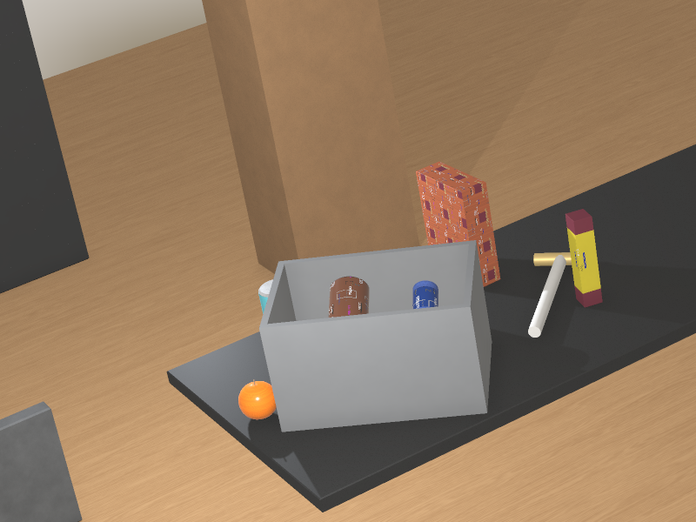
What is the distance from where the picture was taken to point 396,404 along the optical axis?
333.8 cm

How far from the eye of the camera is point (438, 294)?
3.506 m

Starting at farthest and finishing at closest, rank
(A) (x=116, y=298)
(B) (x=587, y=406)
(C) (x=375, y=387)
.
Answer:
(A) (x=116, y=298) > (B) (x=587, y=406) > (C) (x=375, y=387)

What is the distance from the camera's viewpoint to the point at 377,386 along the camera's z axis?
3.325m

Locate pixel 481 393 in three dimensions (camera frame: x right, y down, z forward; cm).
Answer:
(23.9, 23.8, 330.9)

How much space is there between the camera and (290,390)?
10.980 feet

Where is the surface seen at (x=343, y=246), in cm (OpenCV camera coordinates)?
(-1.5, -4.4, 560.5)

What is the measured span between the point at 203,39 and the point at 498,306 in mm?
4436

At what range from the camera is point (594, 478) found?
446.9 cm

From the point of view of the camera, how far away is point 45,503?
15.141ft

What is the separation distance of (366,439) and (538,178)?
286.2 centimetres

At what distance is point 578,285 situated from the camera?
3.608 m

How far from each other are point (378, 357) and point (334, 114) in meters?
2.231

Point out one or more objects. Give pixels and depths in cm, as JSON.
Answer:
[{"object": "box", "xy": [458, 213], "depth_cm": 369.8}]

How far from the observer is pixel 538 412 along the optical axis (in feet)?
15.666

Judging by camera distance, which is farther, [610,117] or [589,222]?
[610,117]

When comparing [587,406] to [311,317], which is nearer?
[311,317]

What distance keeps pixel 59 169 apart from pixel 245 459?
5.042ft
